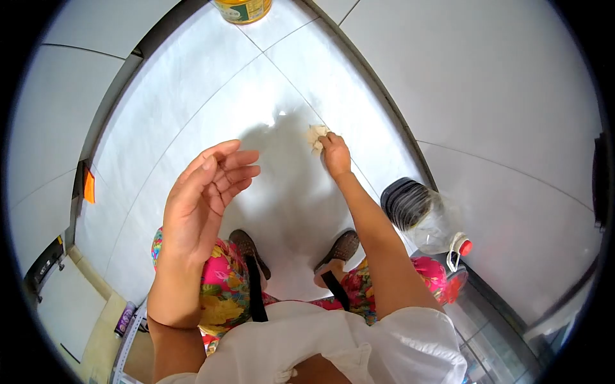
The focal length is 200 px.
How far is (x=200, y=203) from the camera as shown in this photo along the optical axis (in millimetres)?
198

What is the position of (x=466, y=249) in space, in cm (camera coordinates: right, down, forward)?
(40.5, 17.5, 36.1)

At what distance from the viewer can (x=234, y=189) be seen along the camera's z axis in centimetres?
23.8

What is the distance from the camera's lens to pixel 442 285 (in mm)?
301

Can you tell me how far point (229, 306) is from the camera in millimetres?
302

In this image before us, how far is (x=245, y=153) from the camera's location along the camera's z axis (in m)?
0.212

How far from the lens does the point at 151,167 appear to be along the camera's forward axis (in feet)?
1.694

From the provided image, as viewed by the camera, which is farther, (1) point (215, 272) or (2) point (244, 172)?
(1) point (215, 272)

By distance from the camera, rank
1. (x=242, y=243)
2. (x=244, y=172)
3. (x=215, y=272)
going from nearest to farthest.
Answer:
(x=244, y=172), (x=215, y=272), (x=242, y=243)

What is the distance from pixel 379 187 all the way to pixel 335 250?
27.9 centimetres

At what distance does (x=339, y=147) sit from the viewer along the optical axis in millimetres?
511

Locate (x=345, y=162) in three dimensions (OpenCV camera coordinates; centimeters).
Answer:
(10.0, -5.1, 51.4)

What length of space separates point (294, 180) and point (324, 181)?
0.322 feet

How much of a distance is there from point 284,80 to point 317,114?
142 mm

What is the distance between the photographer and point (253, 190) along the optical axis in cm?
61.5

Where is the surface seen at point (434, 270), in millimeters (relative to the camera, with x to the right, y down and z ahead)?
(271, 192, 326)

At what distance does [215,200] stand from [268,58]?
1.553ft

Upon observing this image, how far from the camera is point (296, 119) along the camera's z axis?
561mm

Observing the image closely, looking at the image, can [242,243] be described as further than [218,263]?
Yes

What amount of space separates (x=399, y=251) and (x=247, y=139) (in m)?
0.502

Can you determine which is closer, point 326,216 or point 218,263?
point 218,263

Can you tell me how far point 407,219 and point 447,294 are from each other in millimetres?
429

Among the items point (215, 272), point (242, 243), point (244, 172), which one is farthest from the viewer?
point (242, 243)
